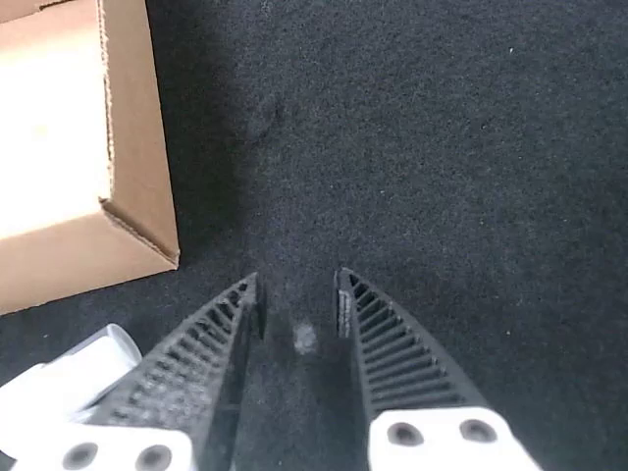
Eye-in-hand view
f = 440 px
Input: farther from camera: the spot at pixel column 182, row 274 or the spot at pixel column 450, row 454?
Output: spot at pixel column 182, row 274
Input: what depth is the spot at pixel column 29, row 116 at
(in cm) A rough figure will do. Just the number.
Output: 18
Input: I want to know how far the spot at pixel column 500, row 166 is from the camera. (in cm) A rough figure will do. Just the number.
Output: 15
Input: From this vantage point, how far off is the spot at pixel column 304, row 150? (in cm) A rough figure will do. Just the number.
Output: 17
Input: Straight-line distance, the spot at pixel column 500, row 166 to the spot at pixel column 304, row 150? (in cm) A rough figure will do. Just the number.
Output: 7
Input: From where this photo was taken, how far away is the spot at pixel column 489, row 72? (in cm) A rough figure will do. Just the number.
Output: 17
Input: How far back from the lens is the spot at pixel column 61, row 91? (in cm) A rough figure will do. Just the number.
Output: 18
